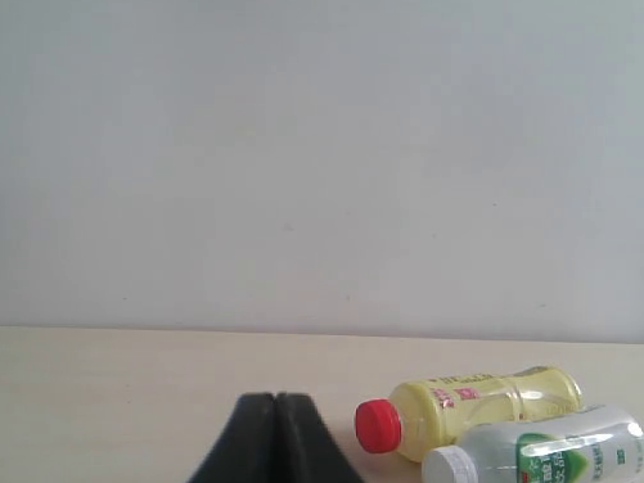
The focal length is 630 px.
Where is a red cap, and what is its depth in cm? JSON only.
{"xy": [377, 423], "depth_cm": 49.1}
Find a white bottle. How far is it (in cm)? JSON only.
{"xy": [505, 468], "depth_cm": 43.6}
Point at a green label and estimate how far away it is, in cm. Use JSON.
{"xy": [549, 466], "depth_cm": 44.6}
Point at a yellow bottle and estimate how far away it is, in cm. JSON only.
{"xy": [423, 416], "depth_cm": 48.9}
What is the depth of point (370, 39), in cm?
63.6
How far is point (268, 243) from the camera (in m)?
0.698
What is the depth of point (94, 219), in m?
0.660
